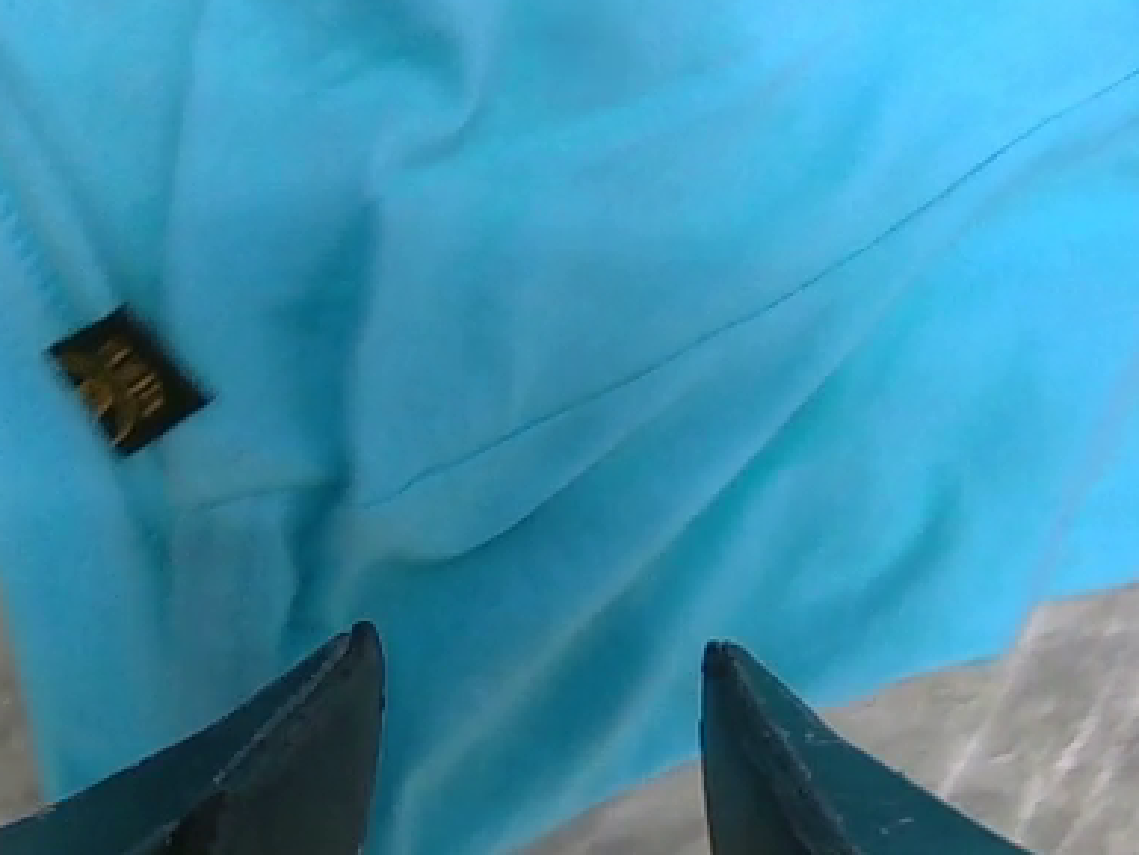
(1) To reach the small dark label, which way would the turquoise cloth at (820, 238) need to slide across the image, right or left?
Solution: left
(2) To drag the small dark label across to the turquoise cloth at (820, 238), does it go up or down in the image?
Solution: up
